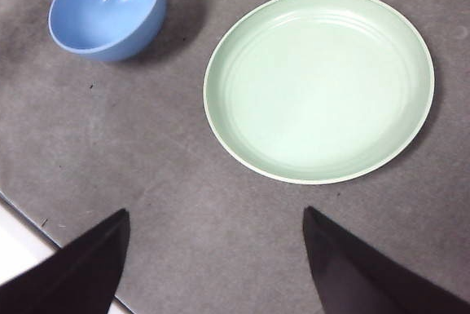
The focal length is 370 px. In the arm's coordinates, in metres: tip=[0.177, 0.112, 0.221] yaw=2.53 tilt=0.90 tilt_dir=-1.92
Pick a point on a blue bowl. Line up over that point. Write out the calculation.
Blue bowl: at (107, 6)
Spot straight below the gripper: (292, 282)
Offset right in the picture ≈ -0.194 m
Offset up in the picture ≈ 0.322 m
Picture right, in the arm's axes = (cos(yaw), sin(yaw)) = (cos(2.53), sin(2.53)) = (-0.819, 0.574)
Picture up, in the arm's axes = (-sin(yaw), cos(yaw)) = (-0.574, -0.819)
Move = offset right · picture right + offset up · picture up = -0.194 · (-0.819, 0.574) + 0.322 · (-0.574, -0.819) = (-0.026, -0.375) m
Goal = tip + move = (0.177, 0.112) + (-0.026, -0.375) = (0.151, -0.263) m
Distance to move = √((-0.026)² + (-0.375)²) = 0.376 m
Lined up before the move (within 0.02 m)? 0.376 ≥ 0.02, so no
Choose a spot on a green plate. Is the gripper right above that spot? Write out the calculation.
Green plate: at (319, 84)
Spot straight below the gripper: (292, 282)
Offset right in the picture ≈ 0.044 m
Offset up in the picture ≈ 0.172 m
Picture right, in the arm's axes = (cos(yaw), sin(yaw)) = (cos(2.53), sin(2.53)) = (-0.819, 0.574)
Picture up, in the arm's axes = (-sin(yaw), cos(yaw)) = (-0.574, -0.819)
Move = offset right · picture right + offset up · picture up = 0.044 · (-0.819, 0.574) + 0.172 · (-0.574, -0.819) = (-0.135, -0.116) m
Goal = tip + move = (0.177, 0.112) + (-0.135, -0.116) = (0.042, -0.004) m
Distance to move = √((-0.135)² + (-0.116)²) = 0.178 m
Lined up (within 0.02 m)? 0.178 ≥ 0.02, so no
